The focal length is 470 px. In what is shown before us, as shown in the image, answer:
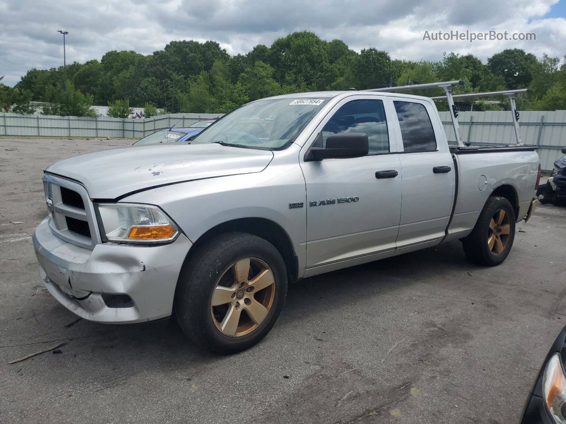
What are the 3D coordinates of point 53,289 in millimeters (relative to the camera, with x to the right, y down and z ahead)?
(-1562, 526, 3209)

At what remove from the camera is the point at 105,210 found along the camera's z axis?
109 inches

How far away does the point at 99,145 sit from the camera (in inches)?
1085

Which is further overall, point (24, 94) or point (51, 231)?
point (24, 94)

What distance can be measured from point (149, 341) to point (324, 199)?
166 cm

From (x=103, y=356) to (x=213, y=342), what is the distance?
789mm

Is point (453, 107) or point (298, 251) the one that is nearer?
point (298, 251)

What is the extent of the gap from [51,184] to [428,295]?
3.41 metres

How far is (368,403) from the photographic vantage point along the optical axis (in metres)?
2.73

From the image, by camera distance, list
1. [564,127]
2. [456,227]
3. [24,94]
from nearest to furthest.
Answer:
[456,227], [564,127], [24,94]

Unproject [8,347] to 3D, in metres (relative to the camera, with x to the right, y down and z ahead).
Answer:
(-1.90, 0.94, 3.25)

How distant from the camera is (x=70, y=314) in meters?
3.80

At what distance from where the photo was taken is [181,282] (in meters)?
2.95

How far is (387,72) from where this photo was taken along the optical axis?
68875mm

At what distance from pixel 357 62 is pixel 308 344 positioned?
2865 inches

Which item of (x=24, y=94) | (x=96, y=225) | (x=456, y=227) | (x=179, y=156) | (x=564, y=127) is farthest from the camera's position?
(x=24, y=94)

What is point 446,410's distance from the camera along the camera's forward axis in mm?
2689

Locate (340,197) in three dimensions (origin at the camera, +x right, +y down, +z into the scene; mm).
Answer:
(451, -112, 3678)

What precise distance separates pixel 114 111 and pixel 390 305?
4968 centimetres

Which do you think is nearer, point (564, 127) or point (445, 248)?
point (445, 248)

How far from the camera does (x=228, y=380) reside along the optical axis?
9.63 feet

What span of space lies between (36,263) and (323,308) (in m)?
3.21

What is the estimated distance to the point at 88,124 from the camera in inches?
1714
